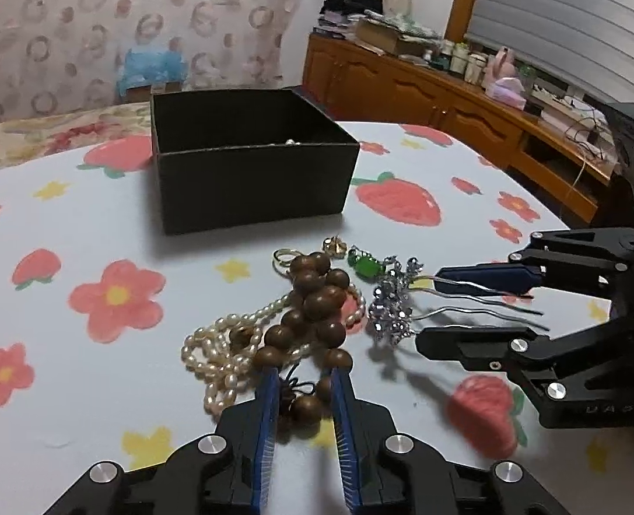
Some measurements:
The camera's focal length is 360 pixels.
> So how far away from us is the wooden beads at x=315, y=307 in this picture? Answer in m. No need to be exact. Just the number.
0.16
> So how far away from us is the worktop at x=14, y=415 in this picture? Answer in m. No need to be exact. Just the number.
0.10
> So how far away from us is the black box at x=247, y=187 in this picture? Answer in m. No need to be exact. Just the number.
0.21
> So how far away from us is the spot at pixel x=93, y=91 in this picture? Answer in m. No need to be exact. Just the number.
1.55
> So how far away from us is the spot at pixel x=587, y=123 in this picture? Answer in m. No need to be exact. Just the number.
1.14
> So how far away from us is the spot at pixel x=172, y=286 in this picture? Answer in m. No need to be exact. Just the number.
0.18
